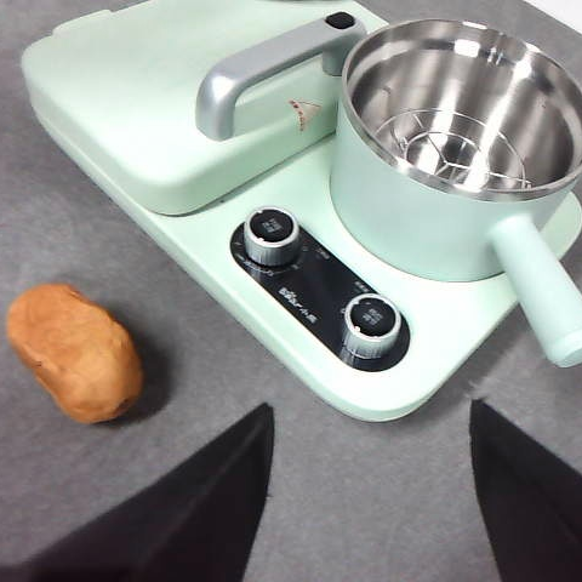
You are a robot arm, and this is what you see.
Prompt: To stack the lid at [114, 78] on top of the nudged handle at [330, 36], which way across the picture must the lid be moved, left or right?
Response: right

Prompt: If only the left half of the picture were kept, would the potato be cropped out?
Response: no

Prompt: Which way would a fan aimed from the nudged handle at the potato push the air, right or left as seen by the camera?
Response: left

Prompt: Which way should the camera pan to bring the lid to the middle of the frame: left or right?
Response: left

